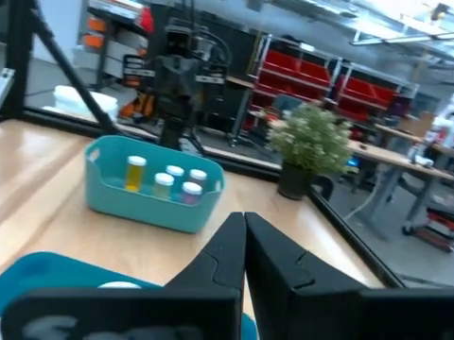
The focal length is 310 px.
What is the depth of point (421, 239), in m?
3.214
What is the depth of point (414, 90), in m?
4.622
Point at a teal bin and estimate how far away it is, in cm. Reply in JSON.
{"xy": [148, 210], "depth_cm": 42.1}
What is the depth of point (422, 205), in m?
3.056
